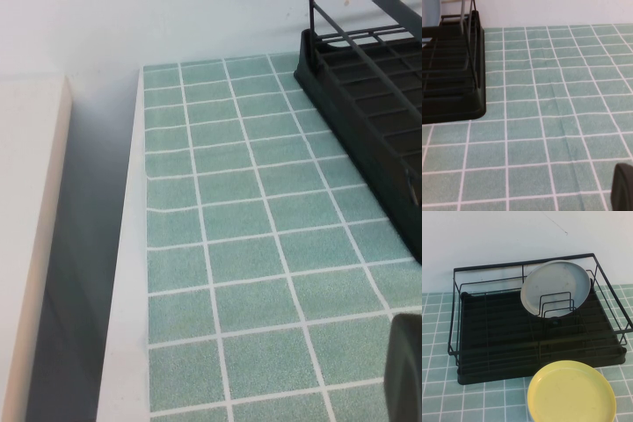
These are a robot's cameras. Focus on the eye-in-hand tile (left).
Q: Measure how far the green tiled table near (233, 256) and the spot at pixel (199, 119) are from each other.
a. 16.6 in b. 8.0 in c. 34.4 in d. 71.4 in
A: b
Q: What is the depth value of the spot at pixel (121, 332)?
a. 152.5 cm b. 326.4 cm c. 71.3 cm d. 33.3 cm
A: d
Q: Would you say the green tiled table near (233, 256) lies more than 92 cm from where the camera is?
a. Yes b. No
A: b
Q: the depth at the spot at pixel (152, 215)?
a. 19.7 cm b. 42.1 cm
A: b
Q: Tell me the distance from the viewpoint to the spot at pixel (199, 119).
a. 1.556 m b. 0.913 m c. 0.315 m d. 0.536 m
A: d
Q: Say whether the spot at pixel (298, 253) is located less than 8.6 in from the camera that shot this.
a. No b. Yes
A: a
